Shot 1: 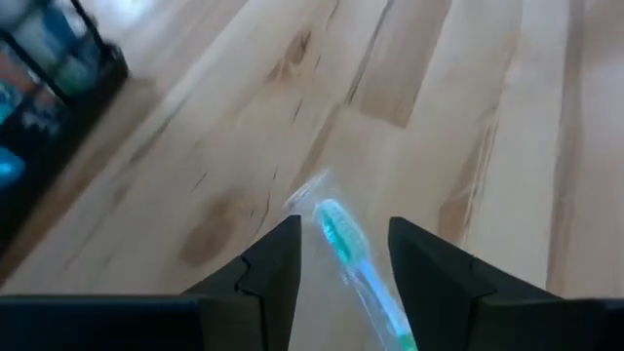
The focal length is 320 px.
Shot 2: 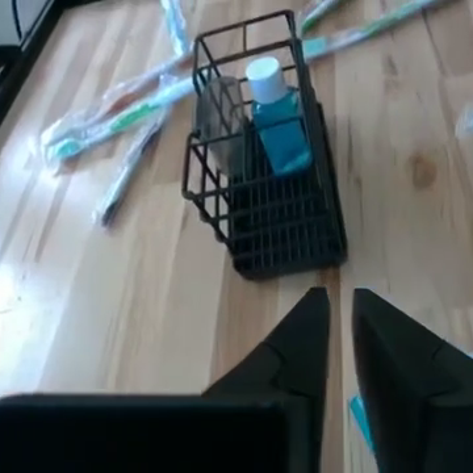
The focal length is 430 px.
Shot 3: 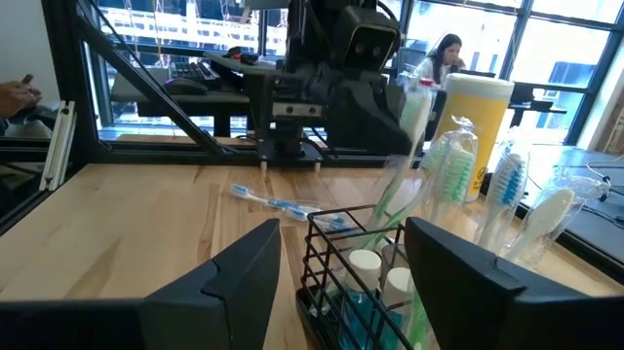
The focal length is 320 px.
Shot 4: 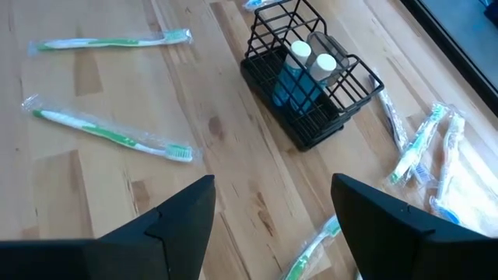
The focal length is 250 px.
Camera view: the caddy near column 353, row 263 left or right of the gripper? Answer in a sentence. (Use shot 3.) The side of the gripper that the caddy near column 353, row 263 is on is the right.
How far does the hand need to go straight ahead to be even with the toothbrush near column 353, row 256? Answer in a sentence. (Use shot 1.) Ignoring sideways offset, the toothbrush near column 353, row 256 is ahead of the fingertips along the tool axis by 0.026m.
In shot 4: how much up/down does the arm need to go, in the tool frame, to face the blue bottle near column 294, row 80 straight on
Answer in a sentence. In the end effector frame, the vertical misalignment between the approach axis and the blue bottle near column 294, row 80 is 0.019m up.
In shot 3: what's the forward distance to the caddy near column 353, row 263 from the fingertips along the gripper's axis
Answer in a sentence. The axial distance from the jaws to the caddy near column 353, row 263 is 0.084m.
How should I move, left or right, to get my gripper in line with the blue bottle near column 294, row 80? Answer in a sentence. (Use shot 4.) The lateral correction needed for the blue bottle near column 294, row 80 is to the right.
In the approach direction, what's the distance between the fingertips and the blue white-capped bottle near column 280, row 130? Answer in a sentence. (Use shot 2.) The blue white-capped bottle near column 280, row 130 lies ahead of the gripper tips, along the gripper axis, by 0.209m.
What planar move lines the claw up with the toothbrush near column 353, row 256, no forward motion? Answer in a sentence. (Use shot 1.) The lateral and vertical move bringing the gripper in line with the toothbrush near column 353, row 256 is 0.008m to the right and 0.026m down.
